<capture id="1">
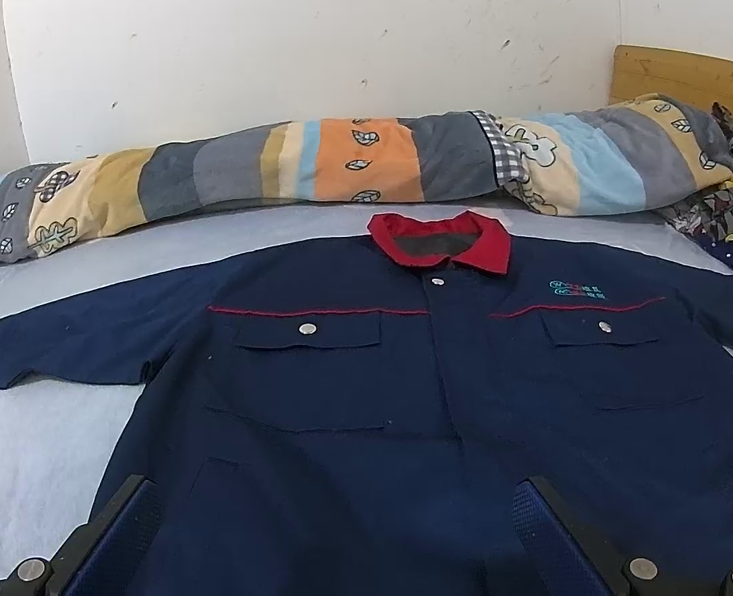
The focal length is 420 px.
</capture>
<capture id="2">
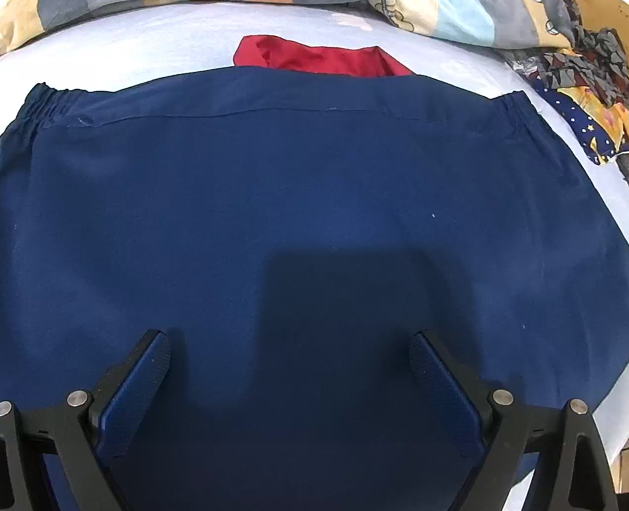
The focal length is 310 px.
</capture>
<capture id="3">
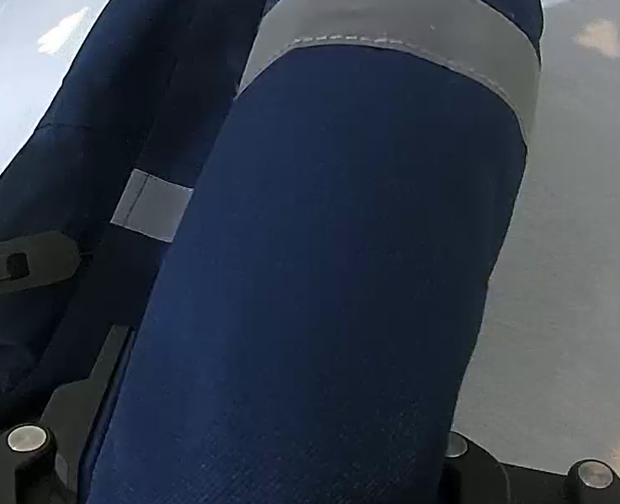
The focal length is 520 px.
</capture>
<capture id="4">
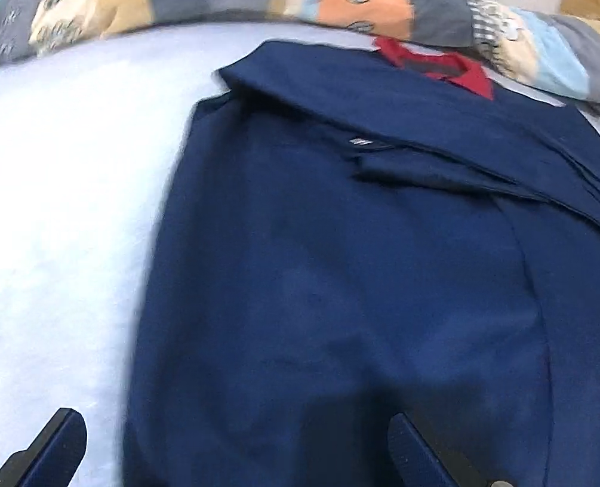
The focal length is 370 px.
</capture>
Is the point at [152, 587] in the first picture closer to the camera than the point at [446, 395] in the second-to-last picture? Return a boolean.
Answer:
False
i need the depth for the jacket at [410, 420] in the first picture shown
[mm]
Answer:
~275 millimeters.
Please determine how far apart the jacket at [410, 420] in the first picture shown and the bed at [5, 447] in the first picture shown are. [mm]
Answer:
~359 millimeters.
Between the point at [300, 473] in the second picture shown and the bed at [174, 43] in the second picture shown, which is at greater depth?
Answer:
The bed at [174, 43] in the second picture shown.
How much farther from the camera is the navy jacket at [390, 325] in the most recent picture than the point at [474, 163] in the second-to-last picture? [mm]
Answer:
63 millimeters.
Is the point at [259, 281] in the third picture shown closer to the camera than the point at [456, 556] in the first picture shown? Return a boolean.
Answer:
True
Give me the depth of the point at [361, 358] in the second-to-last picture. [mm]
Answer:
~73 millimeters.
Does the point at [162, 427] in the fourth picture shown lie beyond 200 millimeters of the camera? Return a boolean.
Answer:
False
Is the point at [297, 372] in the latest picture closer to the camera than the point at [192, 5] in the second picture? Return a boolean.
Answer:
True
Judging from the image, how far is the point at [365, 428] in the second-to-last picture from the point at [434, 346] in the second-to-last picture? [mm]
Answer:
~18 millimeters.
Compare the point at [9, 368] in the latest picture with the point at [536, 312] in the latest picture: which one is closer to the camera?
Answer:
The point at [9, 368] in the latest picture.
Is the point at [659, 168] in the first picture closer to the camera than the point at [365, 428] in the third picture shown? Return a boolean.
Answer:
False
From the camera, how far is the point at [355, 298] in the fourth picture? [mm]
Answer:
~160 millimeters.
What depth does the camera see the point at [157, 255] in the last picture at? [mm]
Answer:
~156 millimeters.
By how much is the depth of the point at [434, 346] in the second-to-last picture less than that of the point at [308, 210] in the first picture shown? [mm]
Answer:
600 millimeters.
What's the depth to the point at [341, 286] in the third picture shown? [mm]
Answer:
~77 millimeters.
